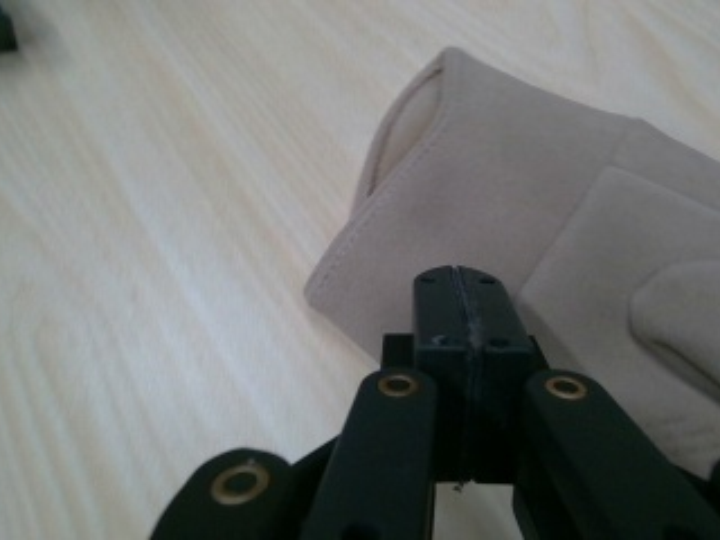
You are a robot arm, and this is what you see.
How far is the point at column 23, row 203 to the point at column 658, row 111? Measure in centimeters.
around 18.8 centimeters
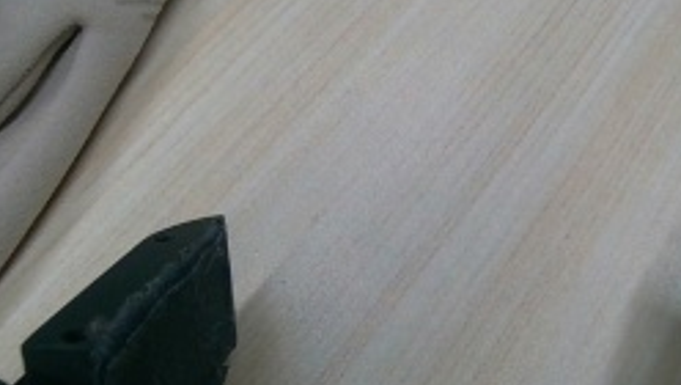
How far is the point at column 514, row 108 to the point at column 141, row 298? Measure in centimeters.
around 8.4 centimeters
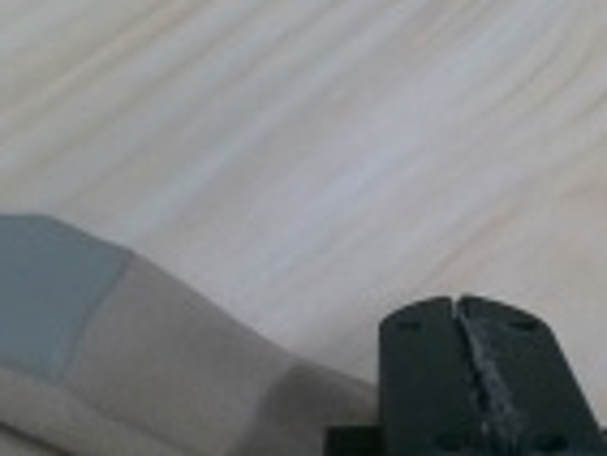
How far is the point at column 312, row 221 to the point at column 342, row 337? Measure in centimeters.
around 1.8 centimeters
